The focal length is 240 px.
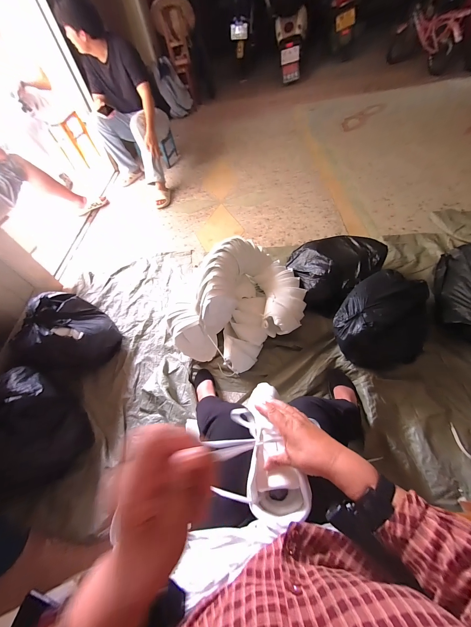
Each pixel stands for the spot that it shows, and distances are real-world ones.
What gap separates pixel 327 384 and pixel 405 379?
297 mm

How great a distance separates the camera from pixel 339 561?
13.17 inches

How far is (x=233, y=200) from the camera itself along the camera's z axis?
6.288 ft

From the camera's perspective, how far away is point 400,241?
138.8cm

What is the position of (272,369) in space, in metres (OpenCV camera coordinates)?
(0.155, 0.234, 1.009)

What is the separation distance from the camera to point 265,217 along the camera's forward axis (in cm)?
169.0

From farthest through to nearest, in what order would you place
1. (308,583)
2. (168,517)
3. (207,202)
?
1. (207,202)
2. (308,583)
3. (168,517)

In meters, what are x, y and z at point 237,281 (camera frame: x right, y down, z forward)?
(0.011, -0.149, 1.106)

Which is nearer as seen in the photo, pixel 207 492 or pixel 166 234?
pixel 207 492

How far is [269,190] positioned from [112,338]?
62.00 inches

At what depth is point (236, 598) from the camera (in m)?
0.256

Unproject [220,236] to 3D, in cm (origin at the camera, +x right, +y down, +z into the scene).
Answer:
(-10.4, -53.1, 165.8)

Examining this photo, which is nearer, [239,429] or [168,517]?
[168,517]

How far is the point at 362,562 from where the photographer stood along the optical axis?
0.336 m

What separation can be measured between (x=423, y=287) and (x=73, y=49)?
2739 mm

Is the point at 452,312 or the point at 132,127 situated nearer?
the point at 452,312

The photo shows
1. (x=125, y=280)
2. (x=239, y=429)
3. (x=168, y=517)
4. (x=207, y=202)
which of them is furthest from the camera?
(x=207, y=202)

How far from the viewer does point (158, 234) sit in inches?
67.05

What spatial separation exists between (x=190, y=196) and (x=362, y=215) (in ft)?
4.338

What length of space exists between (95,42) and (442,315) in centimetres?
268.6

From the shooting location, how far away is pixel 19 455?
76.9cm

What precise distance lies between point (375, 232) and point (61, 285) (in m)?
1.973

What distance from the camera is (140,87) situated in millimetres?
1754
